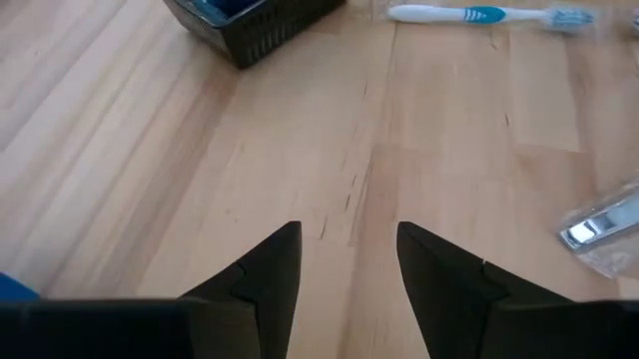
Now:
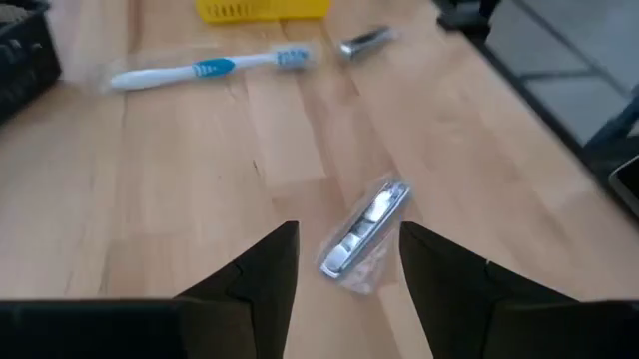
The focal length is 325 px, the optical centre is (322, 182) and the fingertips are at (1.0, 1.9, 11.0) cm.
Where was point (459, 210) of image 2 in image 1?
out of view
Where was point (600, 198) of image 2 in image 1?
out of view
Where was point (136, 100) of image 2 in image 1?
[404, 31]
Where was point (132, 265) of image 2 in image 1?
[391, 168]
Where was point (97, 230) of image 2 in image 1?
[366, 132]
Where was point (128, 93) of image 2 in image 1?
[398, 23]
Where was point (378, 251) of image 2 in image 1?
[629, 244]
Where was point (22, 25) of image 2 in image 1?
out of view
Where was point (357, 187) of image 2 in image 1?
[618, 173]
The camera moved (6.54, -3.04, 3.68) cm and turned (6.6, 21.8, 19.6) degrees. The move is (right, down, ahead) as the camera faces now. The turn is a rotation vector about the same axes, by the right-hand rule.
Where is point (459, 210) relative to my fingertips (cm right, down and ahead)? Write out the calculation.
Same point in image 1: out of view, so can't triangulate
Depth ≈ 21.4 cm
Right of the camera = (x − centre x) × depth / focal length = (459 − 322) × 21.4 / 325 = 9.0 cm
Down from the camera = (y − centre y) × depth / focal length = (210 − 182) × 21.4 / 325 = 1.8 cm
Offset = (right, down, depth) − fingertips = (9.0, 1.8, 21.4) − (1.0, 1.9, 11.0) = (8.0, -0.1, 10.4) cm
If I closed now, would that point be between the fingertips? no
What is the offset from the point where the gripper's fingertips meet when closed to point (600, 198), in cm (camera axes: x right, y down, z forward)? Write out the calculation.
Same point in image 1: out of view, so can't triangulate
Depth ≈ 23.3 cm
Right of the camera ≈ 20.3 cm
Down from the camera ≈ 1.2 cm
Offset = (right, down, depth) − fingertips = (20.3, 1.2, 23.3) − (1.0, 1.9, 11.0) = (19.3, -0.7, 12.3) cm
If I closed now, would that point be between the fingertips? no
